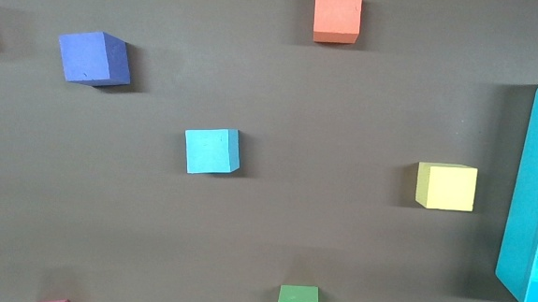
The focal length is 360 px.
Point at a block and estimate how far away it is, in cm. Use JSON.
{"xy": [338, 6], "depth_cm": 46.0}
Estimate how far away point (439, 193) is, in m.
0.495
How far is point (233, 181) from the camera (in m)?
0.567
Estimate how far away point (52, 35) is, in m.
0.541
